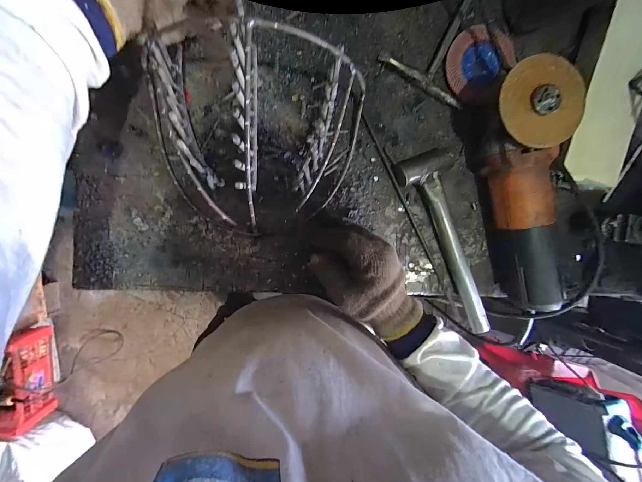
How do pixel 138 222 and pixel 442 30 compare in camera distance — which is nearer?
pixel 138 222

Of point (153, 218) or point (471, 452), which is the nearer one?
point (471, 452)

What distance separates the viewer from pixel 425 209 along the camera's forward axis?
1.239ft

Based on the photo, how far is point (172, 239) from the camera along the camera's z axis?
337 mm

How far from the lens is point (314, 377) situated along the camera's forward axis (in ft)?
0.789

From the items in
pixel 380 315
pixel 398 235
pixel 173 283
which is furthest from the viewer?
pixel 398 235

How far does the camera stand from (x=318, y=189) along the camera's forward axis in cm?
35.9

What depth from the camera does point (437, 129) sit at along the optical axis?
375 mm

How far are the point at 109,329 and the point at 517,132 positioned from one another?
1.509 meters

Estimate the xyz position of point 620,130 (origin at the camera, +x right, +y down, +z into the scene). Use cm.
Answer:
(36.9, -13.6, 34.4)

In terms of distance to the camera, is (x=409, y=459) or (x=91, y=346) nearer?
(x=409, y=459)

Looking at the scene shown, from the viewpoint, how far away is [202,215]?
1.112ft

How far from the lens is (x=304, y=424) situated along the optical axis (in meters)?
0.213

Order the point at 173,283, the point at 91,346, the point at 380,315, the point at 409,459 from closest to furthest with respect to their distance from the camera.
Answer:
the point at 409,459 → the point at 380,315 → the point at 173,283 → the point at 91,346

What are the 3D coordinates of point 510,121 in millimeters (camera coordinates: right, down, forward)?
(197, -125, 290)

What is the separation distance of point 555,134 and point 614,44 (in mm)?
194

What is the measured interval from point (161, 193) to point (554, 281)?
477mm

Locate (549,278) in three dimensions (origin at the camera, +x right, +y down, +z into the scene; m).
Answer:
(0.271, 0.045, 0.332)

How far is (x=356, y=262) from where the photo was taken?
0.949 feet

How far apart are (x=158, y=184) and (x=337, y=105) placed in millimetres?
239

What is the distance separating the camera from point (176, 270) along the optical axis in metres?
0.337

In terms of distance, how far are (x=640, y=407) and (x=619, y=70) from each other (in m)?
1.212

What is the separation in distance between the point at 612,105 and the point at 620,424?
1.123m
